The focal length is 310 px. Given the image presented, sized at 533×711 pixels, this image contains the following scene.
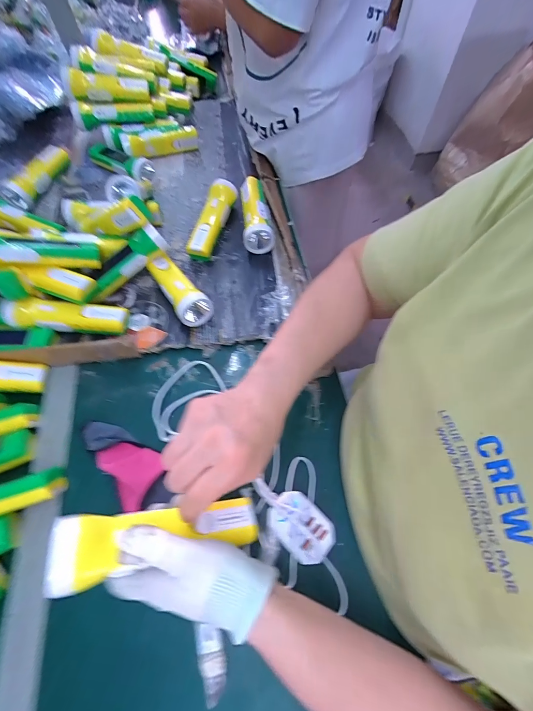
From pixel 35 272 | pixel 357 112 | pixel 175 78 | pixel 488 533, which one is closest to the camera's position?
pixel 488 533

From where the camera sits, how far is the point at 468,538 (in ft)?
0.683

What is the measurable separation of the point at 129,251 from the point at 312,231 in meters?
1.421

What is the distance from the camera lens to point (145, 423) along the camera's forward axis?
0.426 meters

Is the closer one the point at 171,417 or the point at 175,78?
the point at 171,417

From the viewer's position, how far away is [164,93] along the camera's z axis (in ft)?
2.390

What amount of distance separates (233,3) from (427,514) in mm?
662

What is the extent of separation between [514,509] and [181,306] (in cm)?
43.4

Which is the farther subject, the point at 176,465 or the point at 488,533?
the point at 176,465

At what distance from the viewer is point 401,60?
183.7cm

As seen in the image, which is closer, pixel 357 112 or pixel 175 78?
pixel 357 112

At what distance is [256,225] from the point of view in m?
0.531

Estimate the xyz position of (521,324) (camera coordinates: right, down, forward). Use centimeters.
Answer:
(16.2, -2.0, 19.4)

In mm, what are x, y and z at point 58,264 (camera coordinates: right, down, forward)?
(-313, -137, 459)

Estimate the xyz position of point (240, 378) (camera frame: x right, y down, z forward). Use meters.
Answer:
(-0.040, 0.034, 0.465)

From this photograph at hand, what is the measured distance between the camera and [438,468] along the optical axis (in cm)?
23.5

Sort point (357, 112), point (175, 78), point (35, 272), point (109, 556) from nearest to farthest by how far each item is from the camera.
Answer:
1. point (109, 556)
2. point (35, 272)
3. point (357, 112)
4. point (175, 78)

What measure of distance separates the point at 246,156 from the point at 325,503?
70.8 centimetres

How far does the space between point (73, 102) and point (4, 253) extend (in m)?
0.447

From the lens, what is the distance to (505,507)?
0.629 ft

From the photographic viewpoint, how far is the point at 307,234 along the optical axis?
172.6 cm

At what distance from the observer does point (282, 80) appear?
0.524m

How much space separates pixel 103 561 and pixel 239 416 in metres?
0.155
